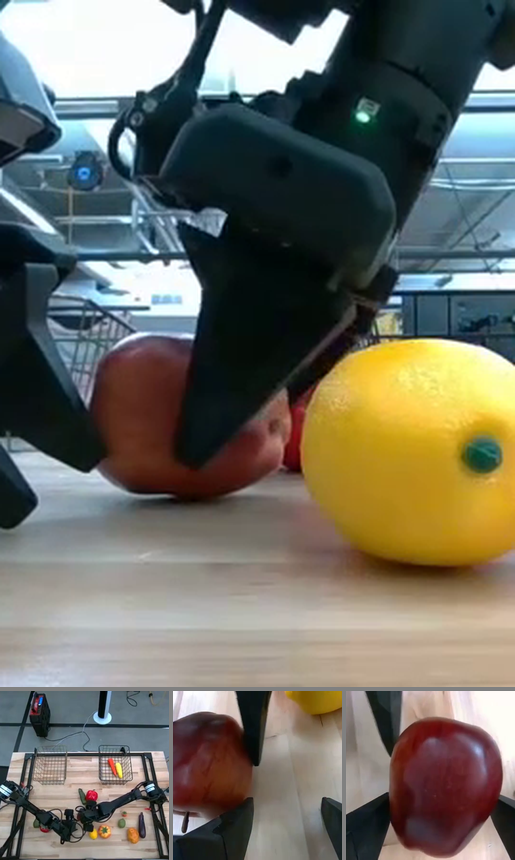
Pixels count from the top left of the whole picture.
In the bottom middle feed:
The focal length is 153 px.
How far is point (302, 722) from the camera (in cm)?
14.9
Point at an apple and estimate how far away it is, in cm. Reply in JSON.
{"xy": [193, 766], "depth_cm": 8.0}
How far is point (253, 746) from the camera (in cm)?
10.3
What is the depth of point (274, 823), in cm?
11.6
